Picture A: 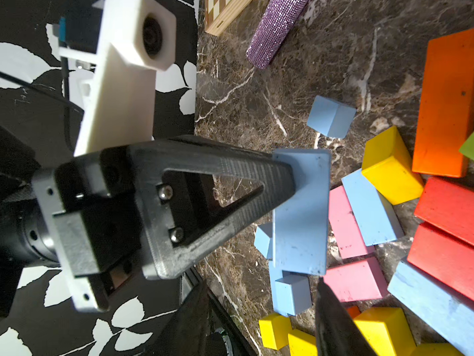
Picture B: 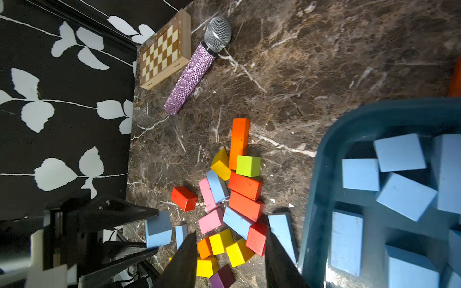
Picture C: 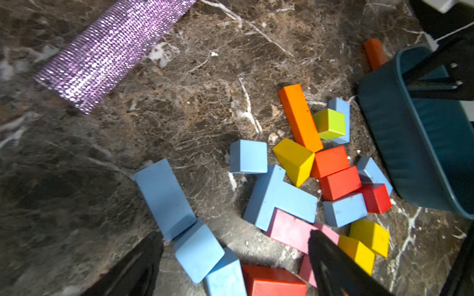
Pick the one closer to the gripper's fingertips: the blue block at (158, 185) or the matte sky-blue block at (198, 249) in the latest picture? The matte sky-blue block
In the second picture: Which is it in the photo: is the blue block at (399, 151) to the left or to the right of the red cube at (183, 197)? Right
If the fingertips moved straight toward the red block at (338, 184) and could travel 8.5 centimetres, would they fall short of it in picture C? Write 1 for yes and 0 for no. 1
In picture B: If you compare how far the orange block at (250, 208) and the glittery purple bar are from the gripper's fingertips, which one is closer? The orange block
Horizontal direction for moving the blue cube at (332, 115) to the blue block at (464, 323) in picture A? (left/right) Right
